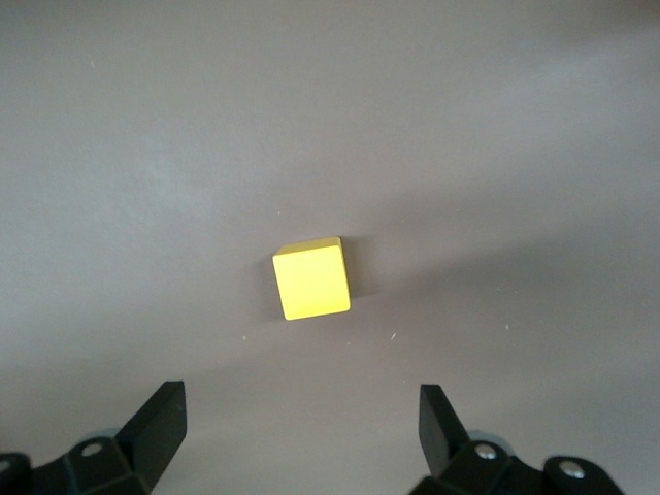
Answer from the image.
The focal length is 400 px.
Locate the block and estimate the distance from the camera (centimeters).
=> x=311, y=278, 29.0cm
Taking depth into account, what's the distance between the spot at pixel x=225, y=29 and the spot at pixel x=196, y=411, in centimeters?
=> 32.7
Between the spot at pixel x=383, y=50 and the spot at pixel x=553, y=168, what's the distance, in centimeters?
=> 16.6
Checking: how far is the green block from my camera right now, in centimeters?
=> no green block in this image
